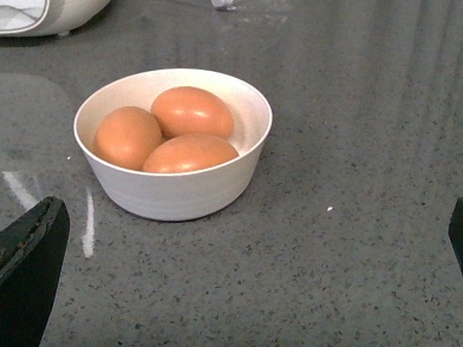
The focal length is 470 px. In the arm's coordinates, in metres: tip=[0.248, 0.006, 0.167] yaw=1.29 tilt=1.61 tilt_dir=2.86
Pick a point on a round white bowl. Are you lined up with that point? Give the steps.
Round white bowl: at (176, 195)
Spot straight below the gripper: below the image
Gap right in the image ≈ -0.029 m
Gap up in the image ≈ 0.120 m
Image right, in the arm's axes = (cos(yaw), sin(yaw)) = (cos(1.29), sin(1.29)) = (0.277, 0.961)
Image up, in the arm's axes = (-sin(yaw), cos(yaw)) = (-0.961, 0.277)
Move = gap right × image right + gap up × image up = -0.029 × (0.277, 0.961) + 0.120 × (-0.961, 0.277) = (-0.123, 0.005) m
Target = tip + move = (0.248, 0.006) + (-0.123, 0.005) = (0.125, 0.011) m
Length of the move = √((-0.123)² + 0.005²) = 0.123 m
Lined up (within 0.02 m)? 0.123 ≥ 0.02, so no
